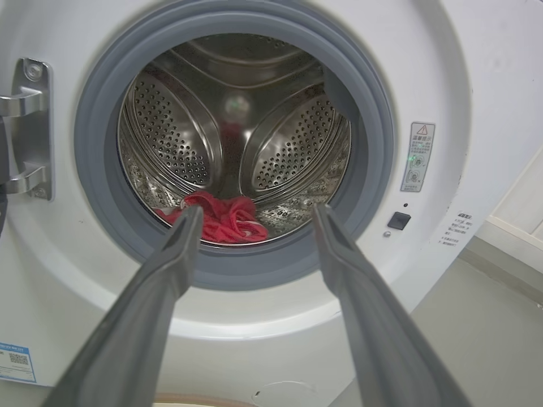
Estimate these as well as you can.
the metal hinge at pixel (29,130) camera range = 25.3 cm
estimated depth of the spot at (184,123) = 65.1 cm
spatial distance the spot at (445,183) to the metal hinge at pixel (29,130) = 44.2 cm
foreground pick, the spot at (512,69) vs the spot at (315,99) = the spot at (512,69)
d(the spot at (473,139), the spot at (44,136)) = 43.0 cm
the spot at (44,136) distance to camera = 25.9 cm
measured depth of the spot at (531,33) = 24.1 cm
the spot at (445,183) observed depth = 32.5 cm
